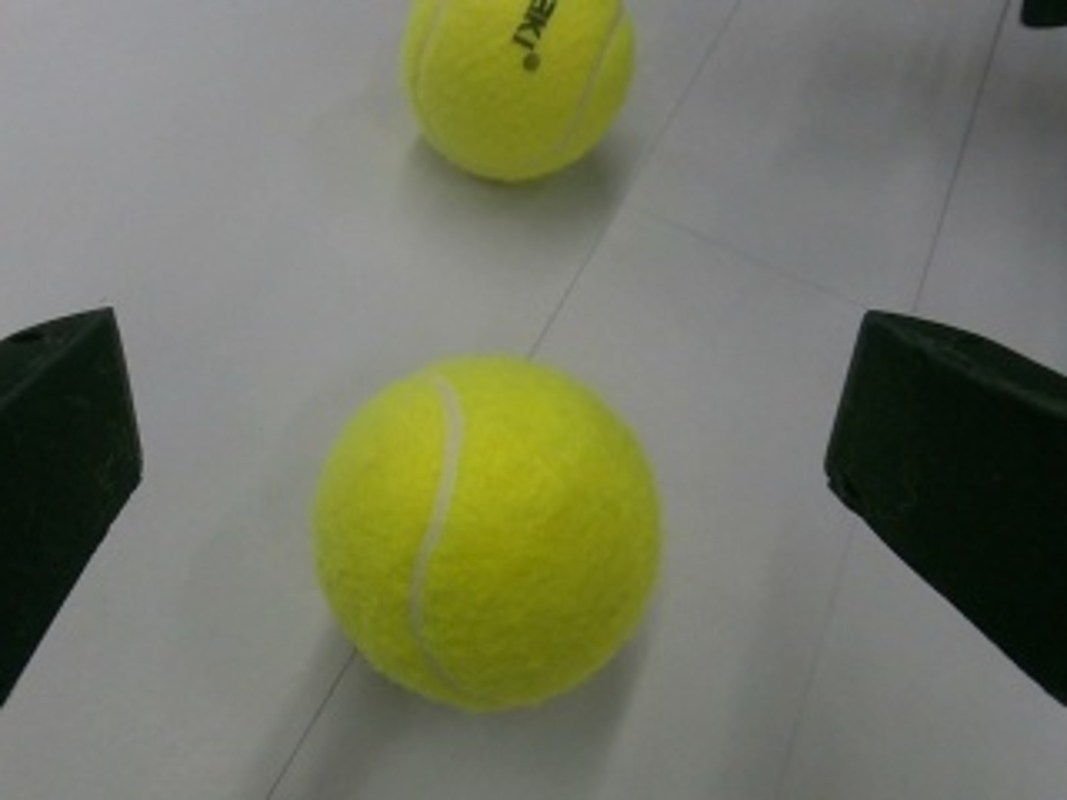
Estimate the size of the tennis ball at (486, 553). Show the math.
Actual span: about 6.0 cm
Endpoints: (486, 358), (486, 708)
Apparent span = 708 - 358 = 350 px
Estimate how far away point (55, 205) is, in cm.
22.1
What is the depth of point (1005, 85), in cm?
26.7
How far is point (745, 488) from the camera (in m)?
0.183
